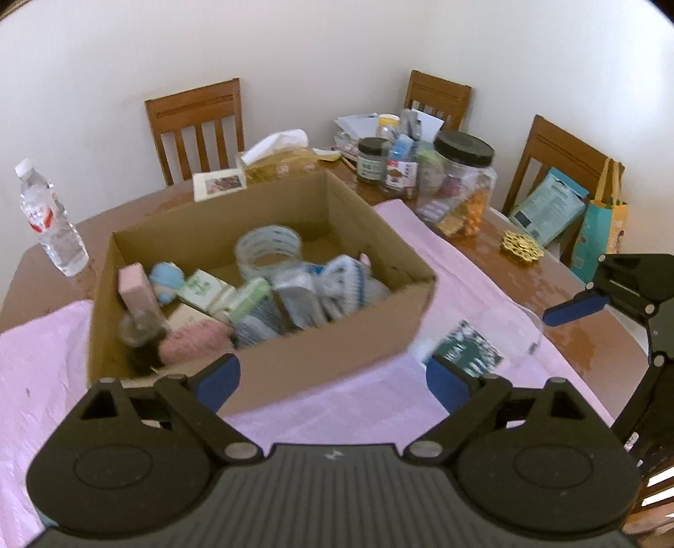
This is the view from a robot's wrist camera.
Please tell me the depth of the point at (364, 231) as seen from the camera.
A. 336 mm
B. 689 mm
A

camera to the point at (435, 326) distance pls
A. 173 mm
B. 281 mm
B

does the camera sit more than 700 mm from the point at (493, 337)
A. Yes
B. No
B

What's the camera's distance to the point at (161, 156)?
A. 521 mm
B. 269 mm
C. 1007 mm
C

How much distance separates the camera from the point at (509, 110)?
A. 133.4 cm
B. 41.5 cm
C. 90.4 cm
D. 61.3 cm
C

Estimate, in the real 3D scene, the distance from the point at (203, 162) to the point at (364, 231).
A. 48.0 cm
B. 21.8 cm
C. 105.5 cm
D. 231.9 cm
C

